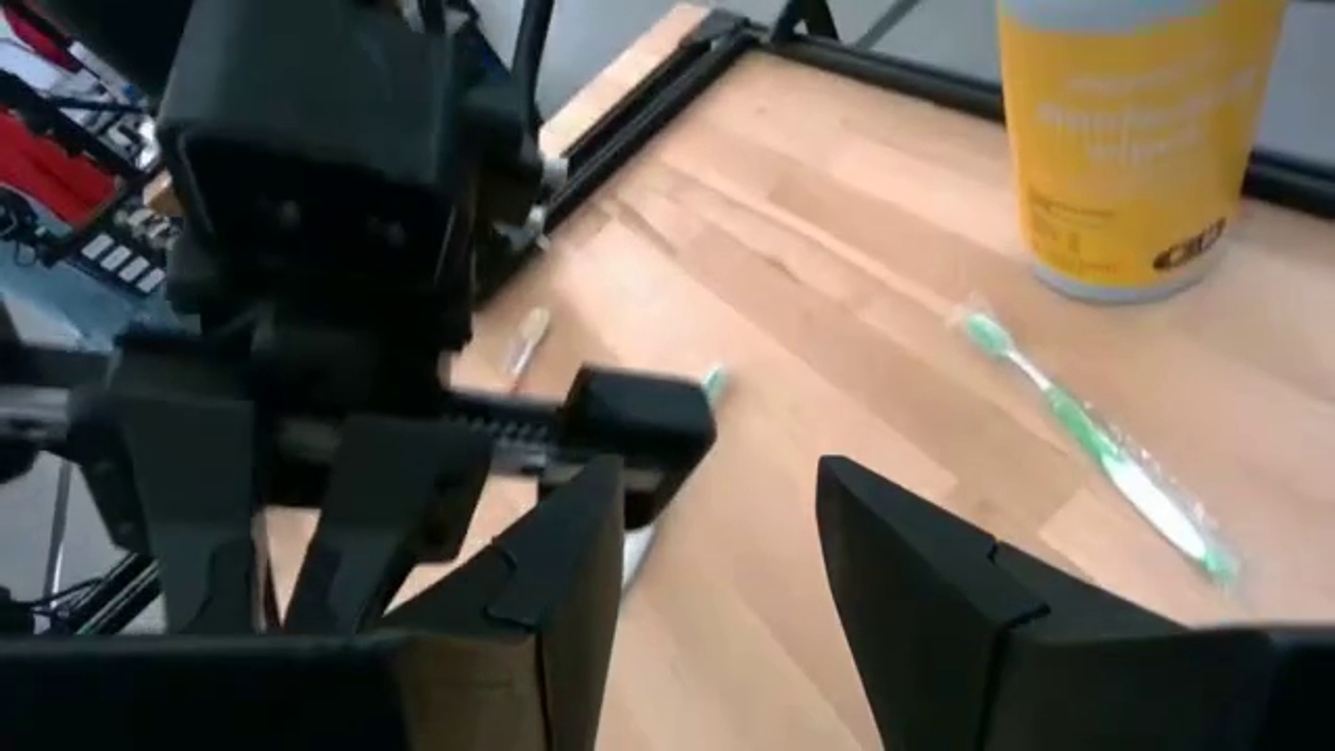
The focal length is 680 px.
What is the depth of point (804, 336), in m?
0.495
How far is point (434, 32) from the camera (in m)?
0.124
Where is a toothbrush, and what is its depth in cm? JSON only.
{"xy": [1129, 472], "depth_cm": 34.7}
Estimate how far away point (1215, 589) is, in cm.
31.0
